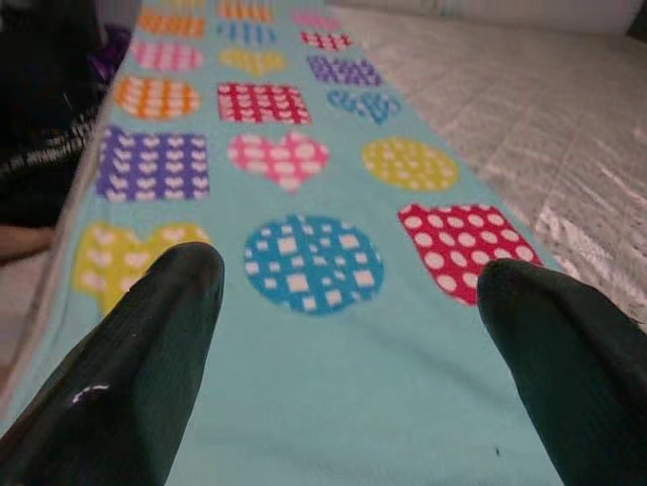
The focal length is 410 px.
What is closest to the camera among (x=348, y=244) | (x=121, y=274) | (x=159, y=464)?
(x=159, y=464)

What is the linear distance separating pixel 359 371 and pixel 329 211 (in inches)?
7.66

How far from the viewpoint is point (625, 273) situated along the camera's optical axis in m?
0.451

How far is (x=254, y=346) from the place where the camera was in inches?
11.86

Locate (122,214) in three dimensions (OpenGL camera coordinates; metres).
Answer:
(-0.195, 0.027, -0.390)

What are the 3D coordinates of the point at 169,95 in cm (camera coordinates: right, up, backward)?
(-23.0, 21.2, -59.5)

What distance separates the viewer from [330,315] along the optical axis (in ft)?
1.097

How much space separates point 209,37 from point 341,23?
41.3 centimetres

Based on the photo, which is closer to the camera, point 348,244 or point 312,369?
point 312,369

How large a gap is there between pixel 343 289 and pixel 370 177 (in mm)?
198

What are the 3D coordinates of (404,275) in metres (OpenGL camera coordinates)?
(0.072, -0.031, -0.385)

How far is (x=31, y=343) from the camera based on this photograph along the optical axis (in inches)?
11.01

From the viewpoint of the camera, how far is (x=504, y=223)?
480mm

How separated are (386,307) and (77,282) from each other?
246 mm

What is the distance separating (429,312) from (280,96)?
44.9 centimetres

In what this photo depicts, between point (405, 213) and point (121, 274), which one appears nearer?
point (121, 274)

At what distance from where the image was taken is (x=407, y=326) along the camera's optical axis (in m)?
0.338

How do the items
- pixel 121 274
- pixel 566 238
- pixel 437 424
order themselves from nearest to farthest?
1. pixel 437 424
2. pixel 121 274
3. pixel 566 238

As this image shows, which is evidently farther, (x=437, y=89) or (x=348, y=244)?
(x=437, y=89)

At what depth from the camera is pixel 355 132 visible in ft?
1.966

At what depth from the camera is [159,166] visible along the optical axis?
0.458 meters

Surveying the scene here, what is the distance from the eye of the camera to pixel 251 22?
0.922 m

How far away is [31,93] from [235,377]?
3.071ft
